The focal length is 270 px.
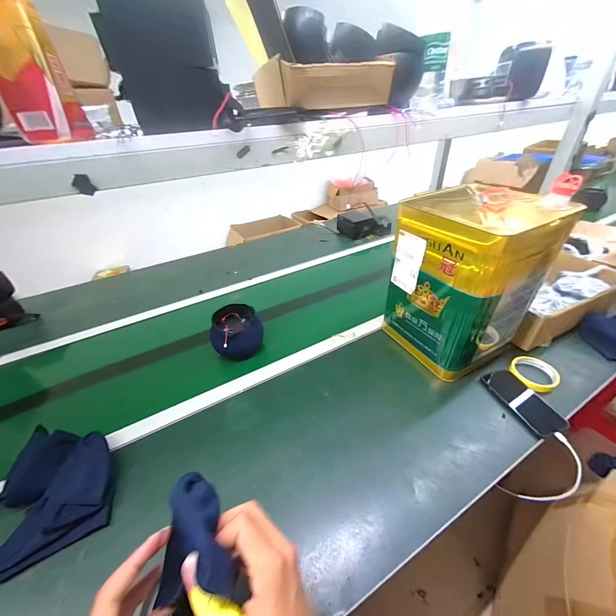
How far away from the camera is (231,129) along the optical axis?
0.401 metres

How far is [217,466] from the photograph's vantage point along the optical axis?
19.56 inches

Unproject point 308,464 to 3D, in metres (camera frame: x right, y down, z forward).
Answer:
(0.000, 0.299, 0.520)

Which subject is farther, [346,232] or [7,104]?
[346,232]

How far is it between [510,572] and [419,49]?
1.414 meters

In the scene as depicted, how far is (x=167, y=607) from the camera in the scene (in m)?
0.251

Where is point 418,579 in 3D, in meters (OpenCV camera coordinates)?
(0.379, 0.935, 0.935)

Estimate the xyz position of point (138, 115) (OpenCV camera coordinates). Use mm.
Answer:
(-246, -281, 396)

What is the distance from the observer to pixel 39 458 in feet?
1.647

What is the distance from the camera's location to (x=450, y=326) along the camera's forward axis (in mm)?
551

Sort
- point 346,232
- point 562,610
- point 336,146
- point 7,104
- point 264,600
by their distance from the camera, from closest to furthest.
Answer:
point 264,600
point 7,104
point 336,146
point 562,610
point 346,232

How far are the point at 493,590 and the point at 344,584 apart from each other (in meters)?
0.902

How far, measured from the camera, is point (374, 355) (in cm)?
69.8

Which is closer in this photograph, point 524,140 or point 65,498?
point 65,498

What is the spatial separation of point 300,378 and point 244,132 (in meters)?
0.510

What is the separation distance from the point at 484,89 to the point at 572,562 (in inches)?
43.39

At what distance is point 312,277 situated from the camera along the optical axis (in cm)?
127.0

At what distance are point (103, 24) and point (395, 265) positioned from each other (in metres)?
0.603

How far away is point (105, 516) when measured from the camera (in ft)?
1.470

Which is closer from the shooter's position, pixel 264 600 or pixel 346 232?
pixel 264 600

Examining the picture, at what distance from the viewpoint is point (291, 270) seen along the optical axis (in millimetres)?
1237

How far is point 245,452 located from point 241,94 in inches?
33.02

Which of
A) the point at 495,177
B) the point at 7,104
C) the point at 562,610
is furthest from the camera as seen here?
the point at 495,177
